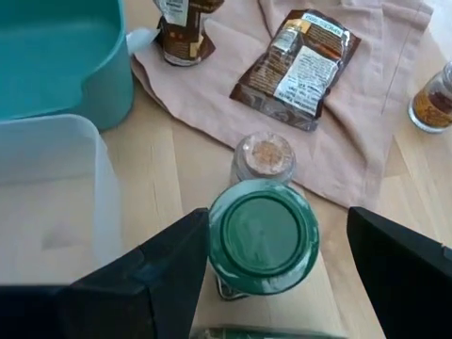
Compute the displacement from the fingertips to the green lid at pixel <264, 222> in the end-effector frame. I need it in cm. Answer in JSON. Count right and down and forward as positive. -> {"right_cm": -0.5, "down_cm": 0.5, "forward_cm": 0.7}
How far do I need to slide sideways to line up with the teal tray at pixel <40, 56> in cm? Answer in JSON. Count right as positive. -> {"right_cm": -19.1}
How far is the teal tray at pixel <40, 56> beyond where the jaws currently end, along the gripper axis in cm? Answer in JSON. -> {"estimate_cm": 18.1}
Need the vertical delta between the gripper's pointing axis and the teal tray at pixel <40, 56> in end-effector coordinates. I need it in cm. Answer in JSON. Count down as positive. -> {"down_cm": -5.4}
